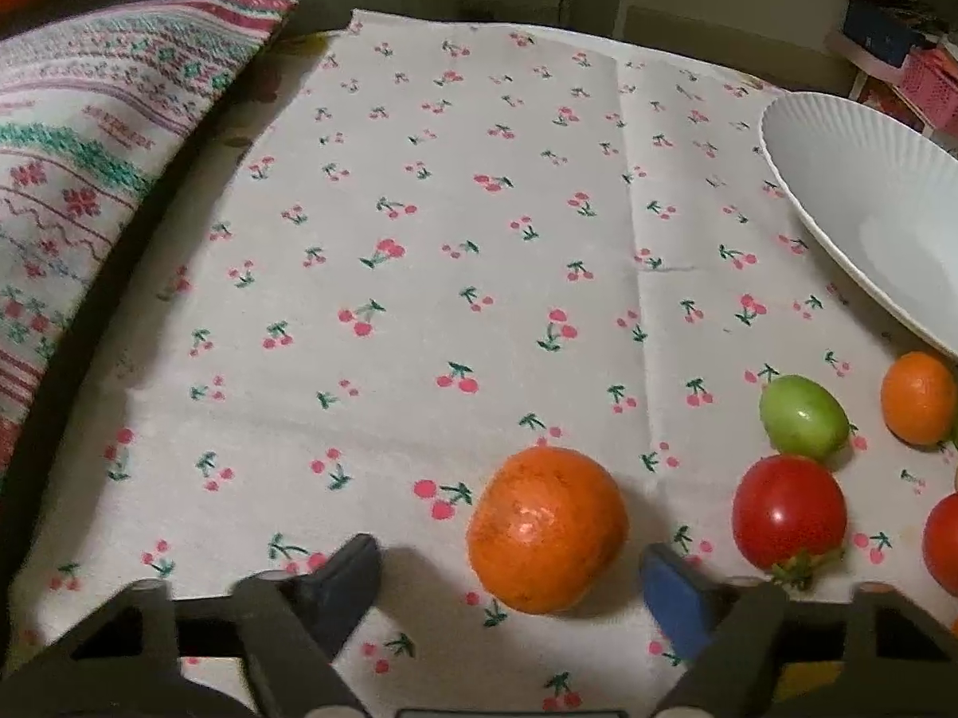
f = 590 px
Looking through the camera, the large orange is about 0.135 meters away.
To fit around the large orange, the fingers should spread 0.036 meters.
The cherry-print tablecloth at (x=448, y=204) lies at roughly 0.245 meters from the camera.
